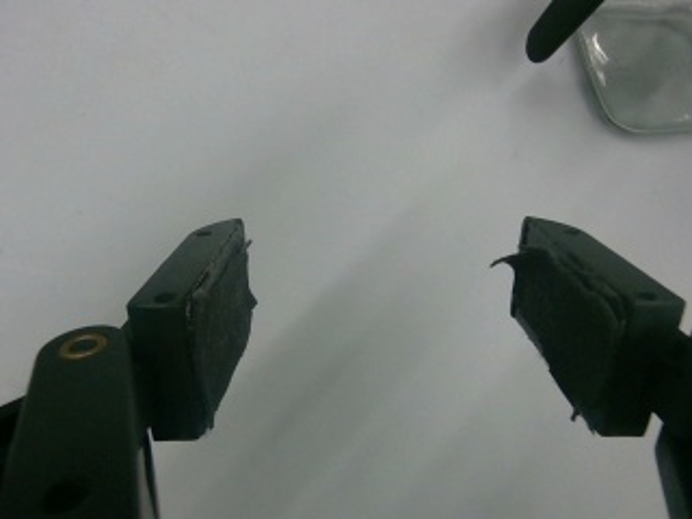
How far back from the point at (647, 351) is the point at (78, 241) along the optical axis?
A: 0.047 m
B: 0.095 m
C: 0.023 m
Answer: B
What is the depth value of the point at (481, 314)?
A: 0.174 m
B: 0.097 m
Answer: A
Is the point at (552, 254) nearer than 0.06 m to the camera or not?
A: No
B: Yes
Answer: A
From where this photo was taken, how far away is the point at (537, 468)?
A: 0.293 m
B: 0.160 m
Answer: B
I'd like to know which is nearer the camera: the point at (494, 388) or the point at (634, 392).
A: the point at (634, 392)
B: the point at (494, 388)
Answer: A
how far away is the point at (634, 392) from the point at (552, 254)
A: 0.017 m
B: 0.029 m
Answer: B
